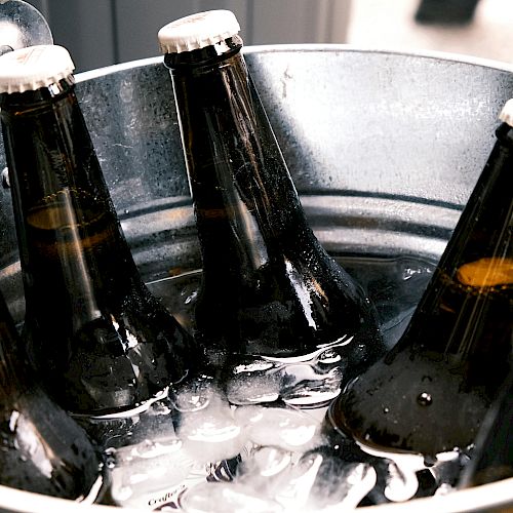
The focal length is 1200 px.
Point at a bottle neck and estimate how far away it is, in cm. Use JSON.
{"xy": [204, 55], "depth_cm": 43.9}
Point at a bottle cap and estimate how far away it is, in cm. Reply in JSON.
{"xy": [198, 31], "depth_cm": 43.3}
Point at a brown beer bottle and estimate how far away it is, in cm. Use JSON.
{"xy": [253, 213], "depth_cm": 47.0}
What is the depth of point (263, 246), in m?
0.474
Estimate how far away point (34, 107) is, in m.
0.417
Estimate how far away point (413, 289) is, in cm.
54.5
